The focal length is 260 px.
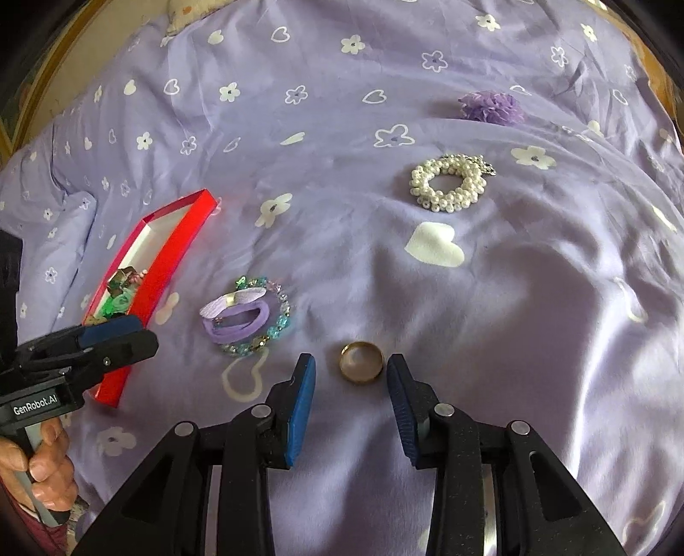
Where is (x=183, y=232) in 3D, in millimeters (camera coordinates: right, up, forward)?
(-192, 71, 260)

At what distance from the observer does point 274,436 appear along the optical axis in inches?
2.84

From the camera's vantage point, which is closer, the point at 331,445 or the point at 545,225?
the point at 331,445

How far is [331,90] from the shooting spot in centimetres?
34.2

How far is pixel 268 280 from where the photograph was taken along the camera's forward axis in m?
0.183

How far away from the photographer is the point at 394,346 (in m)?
0.127

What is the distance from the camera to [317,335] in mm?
146

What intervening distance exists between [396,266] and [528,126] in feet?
0.838

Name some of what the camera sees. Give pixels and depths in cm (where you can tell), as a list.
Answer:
- flower-and-heart bedsheet (534, 299): 10.7 cm
- pearl bracelet (449, 183)
- red box (164, 261): 23.8 cm
- purple scrunchie (491, 107): 20.2 cm
- purple band (248, 316)
- gold ring (361, 362)

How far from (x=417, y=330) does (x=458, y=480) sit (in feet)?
0.273

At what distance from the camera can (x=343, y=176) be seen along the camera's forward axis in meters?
0.219

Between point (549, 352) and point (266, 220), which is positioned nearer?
point (549, 352)

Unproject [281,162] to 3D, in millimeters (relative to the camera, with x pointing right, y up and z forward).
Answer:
(-78, 155, 278)

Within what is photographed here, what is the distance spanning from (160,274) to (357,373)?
0.793ft

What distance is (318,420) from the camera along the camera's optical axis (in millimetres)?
115

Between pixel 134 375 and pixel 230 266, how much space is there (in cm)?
14.0

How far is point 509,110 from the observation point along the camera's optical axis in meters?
0.196
